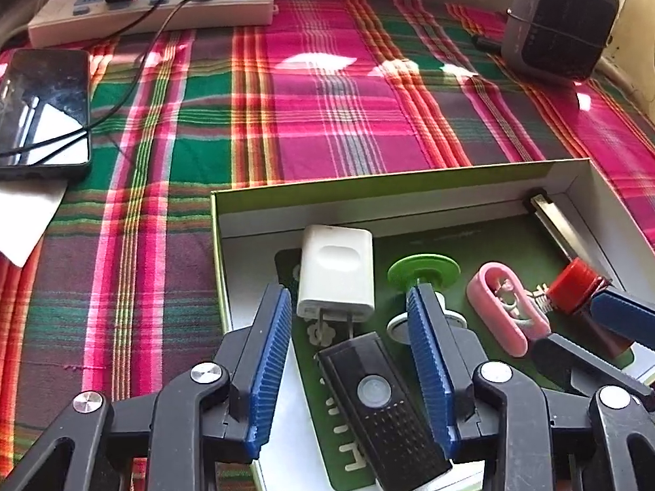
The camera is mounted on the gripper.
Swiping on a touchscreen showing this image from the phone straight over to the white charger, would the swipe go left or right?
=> right
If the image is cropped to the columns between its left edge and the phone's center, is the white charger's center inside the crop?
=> no
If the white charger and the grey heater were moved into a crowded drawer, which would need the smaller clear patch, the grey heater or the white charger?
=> the white charger
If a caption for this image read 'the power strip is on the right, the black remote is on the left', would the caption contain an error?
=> yes
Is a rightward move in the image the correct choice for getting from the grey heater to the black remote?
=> no
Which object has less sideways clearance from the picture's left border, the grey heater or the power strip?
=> the power strip
